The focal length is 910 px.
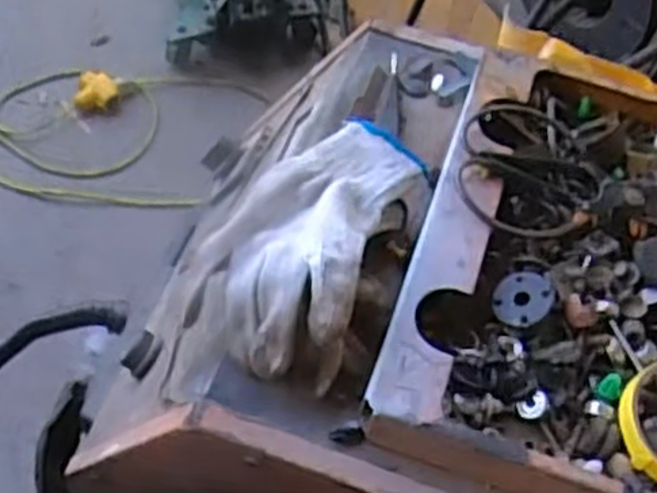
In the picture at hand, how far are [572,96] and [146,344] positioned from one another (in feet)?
1.176

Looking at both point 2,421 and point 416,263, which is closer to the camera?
point 416,263

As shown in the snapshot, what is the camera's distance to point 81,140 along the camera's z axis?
175.9 centimetres

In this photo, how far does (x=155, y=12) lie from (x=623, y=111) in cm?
142.4

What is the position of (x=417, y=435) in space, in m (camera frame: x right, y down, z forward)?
(0.049, 0.103, 0.495)

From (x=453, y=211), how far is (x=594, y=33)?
804mm

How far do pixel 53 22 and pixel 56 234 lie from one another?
54.7cm

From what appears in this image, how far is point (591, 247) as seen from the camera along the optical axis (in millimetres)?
600

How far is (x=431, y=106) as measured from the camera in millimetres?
671

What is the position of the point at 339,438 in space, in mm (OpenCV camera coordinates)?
(6, 110, 517)

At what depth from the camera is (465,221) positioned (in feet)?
1.882

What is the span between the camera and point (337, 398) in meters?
0.525

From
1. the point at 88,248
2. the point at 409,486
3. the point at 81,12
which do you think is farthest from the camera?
the point at 81,12

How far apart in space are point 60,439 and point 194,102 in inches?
45.91

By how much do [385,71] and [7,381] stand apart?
90.8 cm

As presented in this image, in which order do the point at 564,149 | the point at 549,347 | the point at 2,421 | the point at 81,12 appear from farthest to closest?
the point at 81,12, the point at 2,421, the point at 564,149, the point at 549,347

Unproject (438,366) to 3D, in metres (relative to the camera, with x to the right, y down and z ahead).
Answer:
(0.062, 0.068, 0.515)

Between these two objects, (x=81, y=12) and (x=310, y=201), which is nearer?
(x=310, y=201)

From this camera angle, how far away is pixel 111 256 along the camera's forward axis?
1.578 m

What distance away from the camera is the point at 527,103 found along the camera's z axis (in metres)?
0.646

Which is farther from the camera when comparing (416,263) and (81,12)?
(81,12)

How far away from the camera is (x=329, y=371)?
515 millimetres

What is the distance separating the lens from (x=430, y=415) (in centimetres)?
49.7
